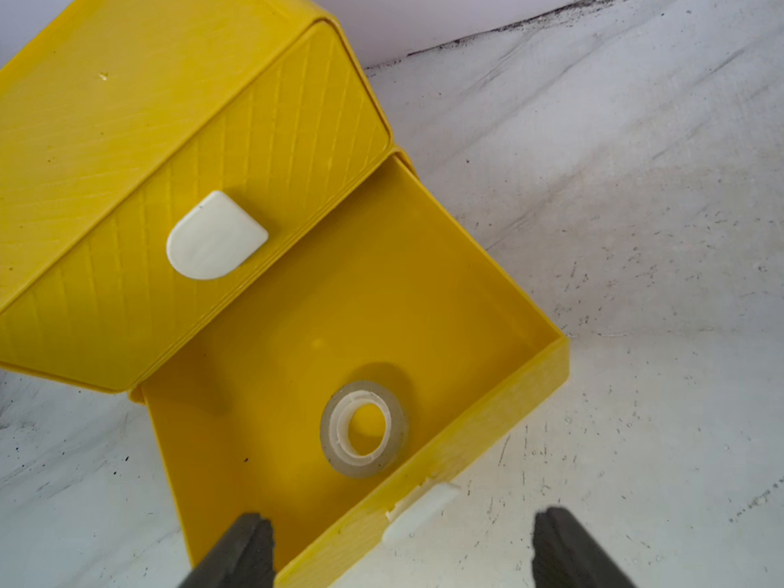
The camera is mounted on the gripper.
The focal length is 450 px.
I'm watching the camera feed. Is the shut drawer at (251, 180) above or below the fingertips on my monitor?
Above.
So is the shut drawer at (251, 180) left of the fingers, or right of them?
left
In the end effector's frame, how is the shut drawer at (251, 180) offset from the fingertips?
Left by 6.5 cm, then up by 3.7 cm, then forward by 12.9 cm.
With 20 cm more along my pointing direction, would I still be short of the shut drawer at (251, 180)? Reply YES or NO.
NO.
